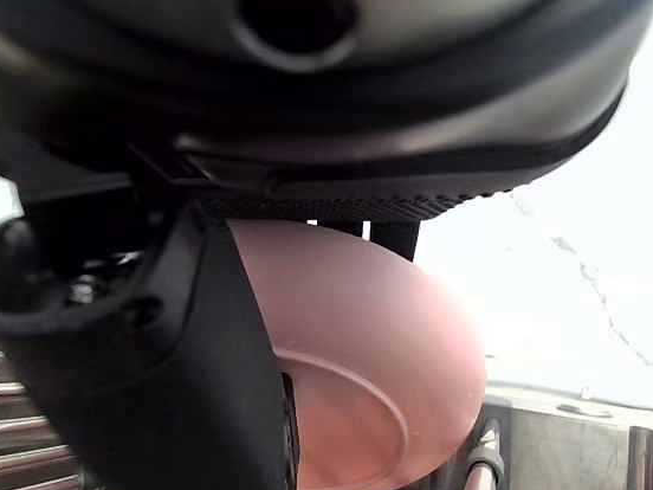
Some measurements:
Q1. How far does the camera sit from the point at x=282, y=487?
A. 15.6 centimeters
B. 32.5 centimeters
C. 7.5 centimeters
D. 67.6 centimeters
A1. C.

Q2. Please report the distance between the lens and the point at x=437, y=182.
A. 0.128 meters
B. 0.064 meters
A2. B.

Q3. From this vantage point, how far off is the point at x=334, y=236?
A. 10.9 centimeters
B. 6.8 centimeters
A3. A.

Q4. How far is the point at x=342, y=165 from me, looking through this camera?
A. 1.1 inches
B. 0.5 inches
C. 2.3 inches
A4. C.

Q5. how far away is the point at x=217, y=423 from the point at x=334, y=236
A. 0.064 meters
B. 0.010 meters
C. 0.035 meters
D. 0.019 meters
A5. A.

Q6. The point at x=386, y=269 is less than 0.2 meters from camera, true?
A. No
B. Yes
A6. B.

